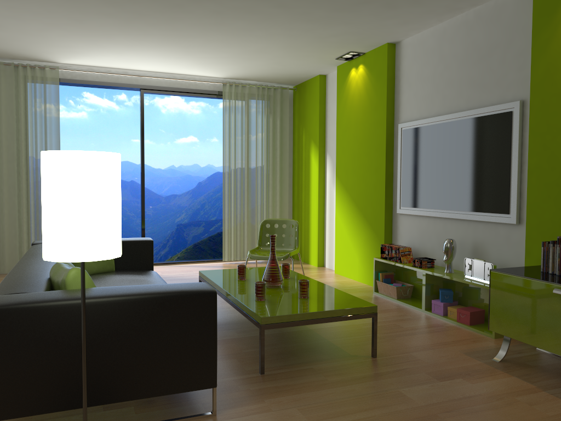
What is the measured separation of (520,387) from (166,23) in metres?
4.09

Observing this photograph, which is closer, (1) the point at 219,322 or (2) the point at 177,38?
(1) the point at 219,322

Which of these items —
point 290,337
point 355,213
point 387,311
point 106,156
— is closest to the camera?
point 106,156

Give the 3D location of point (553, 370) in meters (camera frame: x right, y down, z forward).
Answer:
(1.68, 0.98, 2.99)

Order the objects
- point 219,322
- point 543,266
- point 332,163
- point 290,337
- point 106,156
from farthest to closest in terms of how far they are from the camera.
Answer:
point 332,163, point 219,322, point 290,337, point 543,266, point 106,156

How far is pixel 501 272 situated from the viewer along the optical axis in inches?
123

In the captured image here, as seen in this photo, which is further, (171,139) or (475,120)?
(171,139)

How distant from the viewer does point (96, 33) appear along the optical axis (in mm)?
4874

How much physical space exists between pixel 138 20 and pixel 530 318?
4.00 m

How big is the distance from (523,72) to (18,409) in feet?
12.6

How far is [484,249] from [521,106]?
1179 mm

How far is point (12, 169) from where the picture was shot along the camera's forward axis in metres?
5.95

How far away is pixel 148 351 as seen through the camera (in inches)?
87.0

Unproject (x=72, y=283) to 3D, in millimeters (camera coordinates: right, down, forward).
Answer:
(-998, 348, 2326)

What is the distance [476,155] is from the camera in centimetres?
407

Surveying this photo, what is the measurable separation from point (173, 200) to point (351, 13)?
9415mm

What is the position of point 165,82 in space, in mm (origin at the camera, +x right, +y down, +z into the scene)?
(-1593, -1767, 6712)

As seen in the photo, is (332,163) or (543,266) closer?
(543,266)

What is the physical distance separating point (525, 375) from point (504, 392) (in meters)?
0.34

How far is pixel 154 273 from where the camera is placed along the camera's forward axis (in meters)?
4.20

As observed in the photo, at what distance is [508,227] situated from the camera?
3.82m

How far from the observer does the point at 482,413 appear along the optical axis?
2.42 meters

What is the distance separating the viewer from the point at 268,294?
3.49 meters
